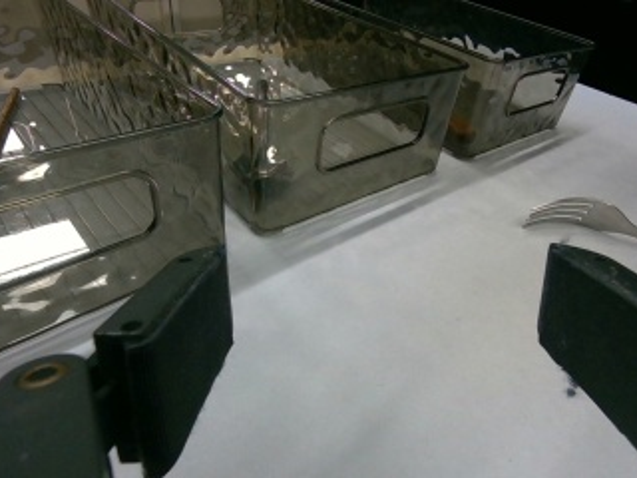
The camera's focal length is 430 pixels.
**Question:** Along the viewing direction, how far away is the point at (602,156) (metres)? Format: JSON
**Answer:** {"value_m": 0.358}

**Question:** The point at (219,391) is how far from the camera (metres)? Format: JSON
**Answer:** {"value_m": 0.167}

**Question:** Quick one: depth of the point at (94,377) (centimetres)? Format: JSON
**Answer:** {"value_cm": 6.9}

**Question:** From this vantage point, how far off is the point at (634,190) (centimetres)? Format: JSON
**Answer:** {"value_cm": 31.6}

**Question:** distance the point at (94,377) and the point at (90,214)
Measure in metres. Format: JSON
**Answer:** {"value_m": 0.194}

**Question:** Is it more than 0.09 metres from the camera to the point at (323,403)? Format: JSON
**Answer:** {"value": true}

